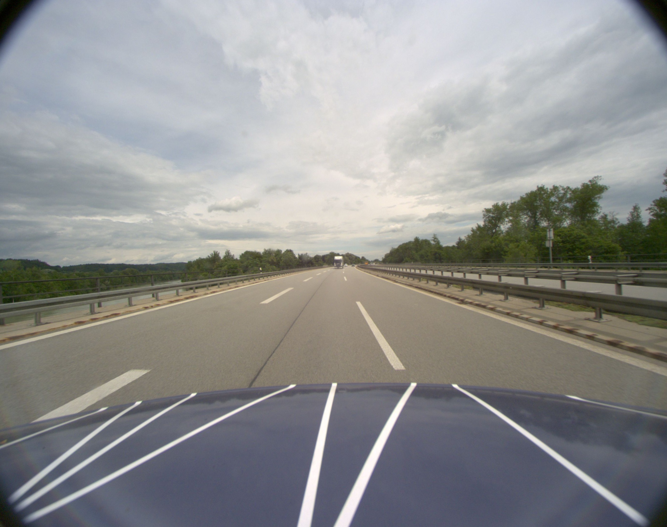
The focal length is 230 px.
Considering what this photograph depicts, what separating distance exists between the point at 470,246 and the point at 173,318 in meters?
82.3

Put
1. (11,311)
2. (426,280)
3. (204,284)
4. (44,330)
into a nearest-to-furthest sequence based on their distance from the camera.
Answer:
1. (11,311)
2. (44,330)
3. (204,284)
4. (426,280)

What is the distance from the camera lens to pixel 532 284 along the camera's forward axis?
1087cm

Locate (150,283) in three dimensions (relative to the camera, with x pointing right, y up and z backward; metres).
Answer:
(-8.56, -0.79, -10.88)

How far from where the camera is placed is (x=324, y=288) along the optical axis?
1570cm

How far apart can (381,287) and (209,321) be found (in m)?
10.4

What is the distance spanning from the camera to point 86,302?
6.93 m

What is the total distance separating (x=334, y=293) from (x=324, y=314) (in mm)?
4923

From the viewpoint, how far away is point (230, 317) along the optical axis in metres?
7.50

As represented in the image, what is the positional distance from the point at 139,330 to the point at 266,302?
477 cm

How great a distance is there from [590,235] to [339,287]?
213ft

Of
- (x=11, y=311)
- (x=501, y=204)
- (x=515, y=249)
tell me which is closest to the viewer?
(x=11, y=311)

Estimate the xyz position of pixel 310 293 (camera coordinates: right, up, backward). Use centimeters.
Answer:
(-134, -154, -1291)

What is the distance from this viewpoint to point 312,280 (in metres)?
23.0

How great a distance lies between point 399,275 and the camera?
828 inches

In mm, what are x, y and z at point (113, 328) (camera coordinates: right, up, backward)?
(-5984, -1690, -6337)

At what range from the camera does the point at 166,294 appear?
1021 centimetres

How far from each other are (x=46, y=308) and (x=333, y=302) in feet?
27.2

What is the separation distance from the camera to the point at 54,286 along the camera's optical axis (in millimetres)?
7199

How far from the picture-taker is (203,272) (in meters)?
15.3

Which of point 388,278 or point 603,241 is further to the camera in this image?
point 603,241

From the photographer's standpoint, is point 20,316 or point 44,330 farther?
point 44,330

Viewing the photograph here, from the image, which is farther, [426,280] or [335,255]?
[335,255]
